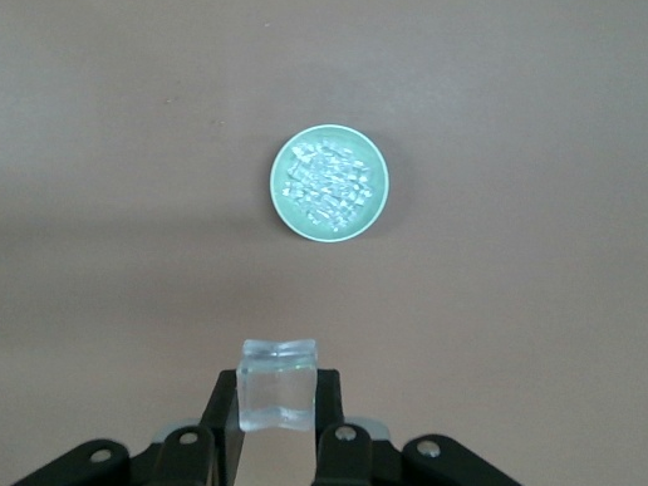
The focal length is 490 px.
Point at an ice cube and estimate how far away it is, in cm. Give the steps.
Pixel: (279, 384)
Endpoints: (276, 342), (276, 427)
Size in pixels = 427 - 342 = 85 px
True size ~ 2.7 cm
Distance from the camera = focal length * true size / size in pixels = 490 * 2.7 / 85 = 15.6 cm
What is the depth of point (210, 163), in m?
0.604
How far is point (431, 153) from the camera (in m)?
0.603
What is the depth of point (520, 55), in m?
0.585
